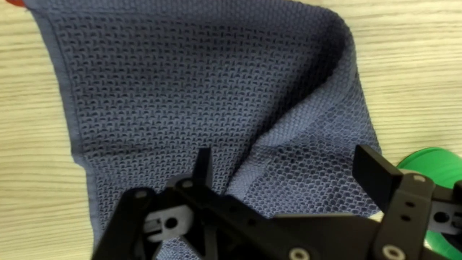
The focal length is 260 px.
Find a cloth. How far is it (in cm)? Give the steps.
Location: (190, 74)
Edges: (66, 120), (361, 91)
Size in the image = sqrt((361 - 66)^2 + (120 - 91)^2) = 296 px
Real size ≈ 18.7 cm
Distance from the camera = focal length * real size / size in the image = 260 * 18.7 / 296 = 16.4 cm
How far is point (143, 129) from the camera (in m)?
0.18
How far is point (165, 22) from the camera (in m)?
0.15
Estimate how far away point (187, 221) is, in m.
0.11
